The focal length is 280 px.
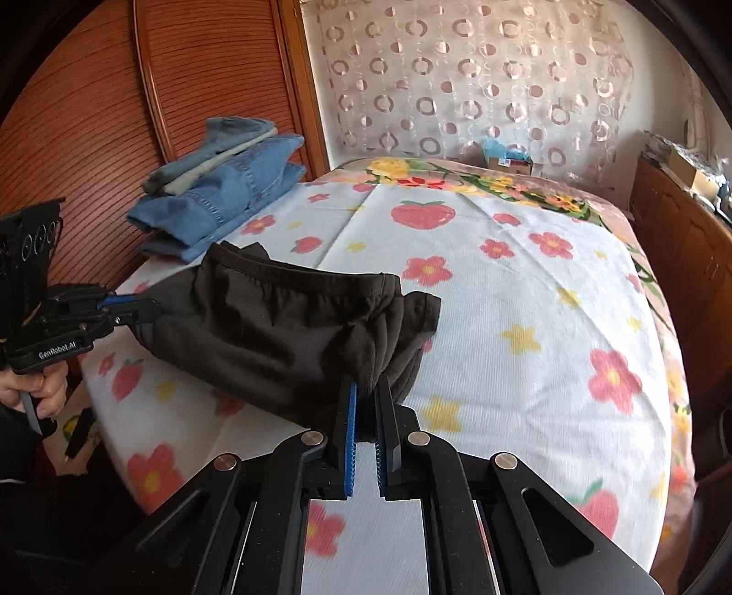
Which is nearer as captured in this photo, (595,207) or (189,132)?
(189,132)

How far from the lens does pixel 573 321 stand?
24.1 cm

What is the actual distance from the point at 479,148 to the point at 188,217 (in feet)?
6.293

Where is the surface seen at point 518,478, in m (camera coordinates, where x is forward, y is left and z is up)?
(0.063, -0.043, -0.045)

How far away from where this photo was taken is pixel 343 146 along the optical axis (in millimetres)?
2018

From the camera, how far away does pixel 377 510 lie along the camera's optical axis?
15.5cm

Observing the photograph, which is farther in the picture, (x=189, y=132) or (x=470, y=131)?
(x=470, y=131)

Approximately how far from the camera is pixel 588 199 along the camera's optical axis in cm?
97.3

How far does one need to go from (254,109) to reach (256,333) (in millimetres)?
1102

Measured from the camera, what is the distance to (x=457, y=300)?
267 millimetres

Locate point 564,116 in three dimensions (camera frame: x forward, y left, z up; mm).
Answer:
(1158, -1268, 1254)

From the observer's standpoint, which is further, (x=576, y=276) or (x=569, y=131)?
(x=569, y=131)

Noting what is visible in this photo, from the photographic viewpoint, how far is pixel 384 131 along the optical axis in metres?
1.796

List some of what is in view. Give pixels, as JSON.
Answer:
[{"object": "wooden headboard", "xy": [92, 137]}, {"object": "black pants", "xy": [275, 330]}]

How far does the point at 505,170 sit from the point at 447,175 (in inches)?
24.70

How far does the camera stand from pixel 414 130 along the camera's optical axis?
1710 mm

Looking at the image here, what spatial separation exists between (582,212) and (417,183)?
71.3 cm

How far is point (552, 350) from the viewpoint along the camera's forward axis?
22.1cm
